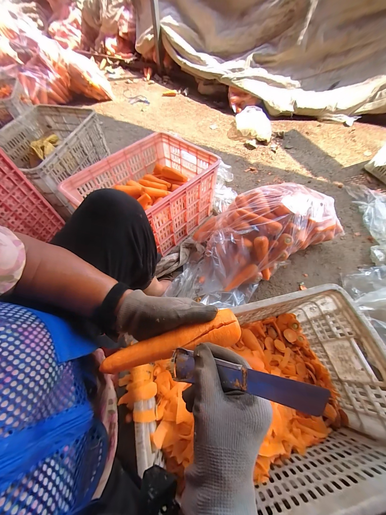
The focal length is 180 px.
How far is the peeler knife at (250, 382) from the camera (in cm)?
19.0
